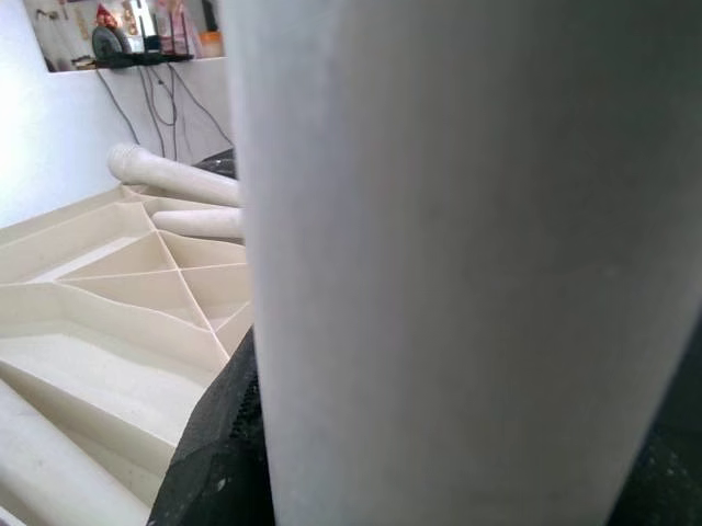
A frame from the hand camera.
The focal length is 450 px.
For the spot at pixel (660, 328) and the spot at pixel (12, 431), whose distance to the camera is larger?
The spot at pixel (12, 431).

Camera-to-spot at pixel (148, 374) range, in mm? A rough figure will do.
Around 265 millimeters.

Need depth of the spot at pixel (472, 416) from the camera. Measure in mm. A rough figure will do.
Around 53 millimeters.

